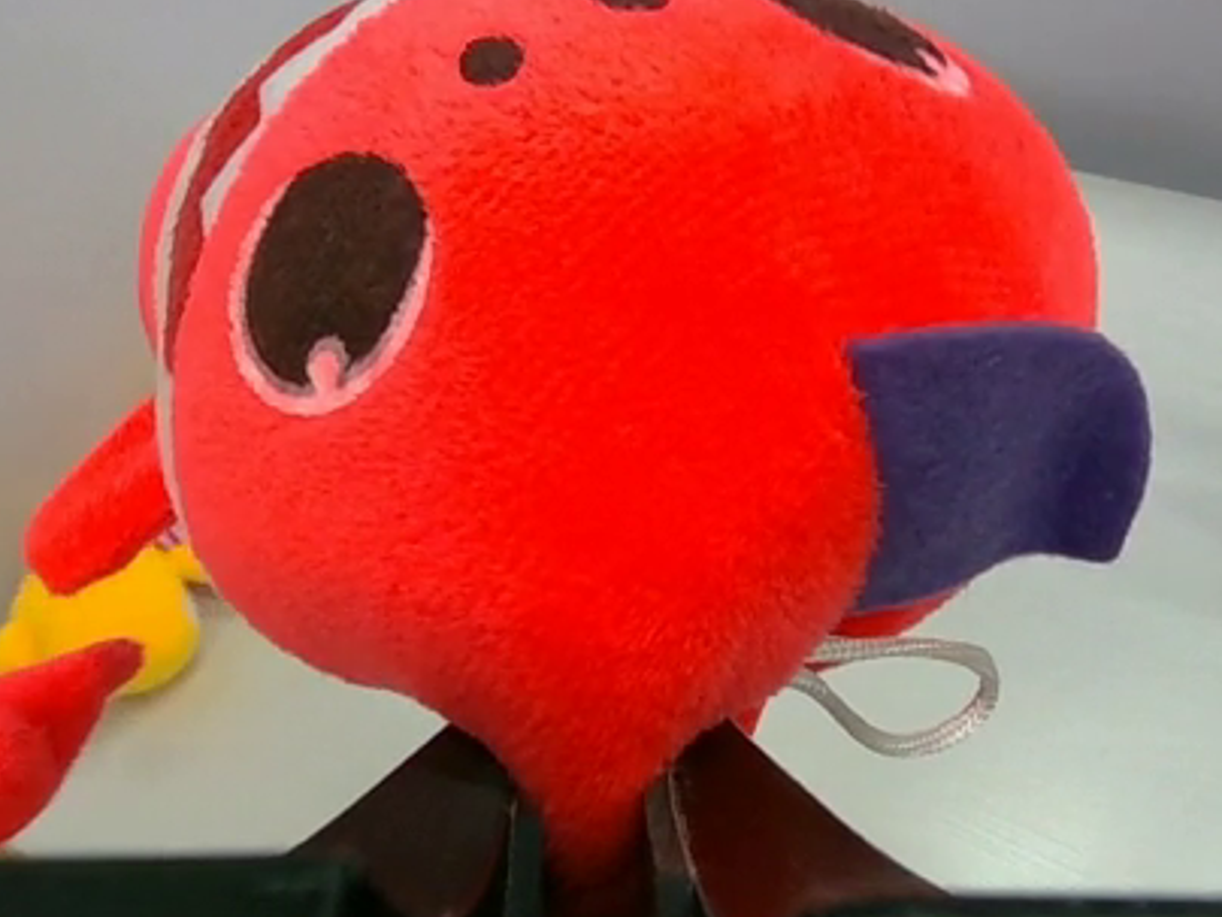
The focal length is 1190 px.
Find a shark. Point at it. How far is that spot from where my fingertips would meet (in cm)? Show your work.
Where the fingertips would meet: pixel (597, 657), depth ≈ 14.9 cm
Shark: pixel (606, 352), depth ≈ 8.9 cm
Forward = object depth - fingertip depth = 8.9 - 14.9 = -6.0 cm
Right of the fingertips ≈ 0.0 cm
Down from the fingertips ≈ -3.1 cm
Distance = sqrt(forward^2 + right^2 + down^2) = sqrt((-6.0)^2 + 0.0^2 + (-3.1)^2) = 6.8 cm
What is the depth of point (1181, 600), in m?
0.679
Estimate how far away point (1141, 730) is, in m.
0.640
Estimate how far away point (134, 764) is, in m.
0.734
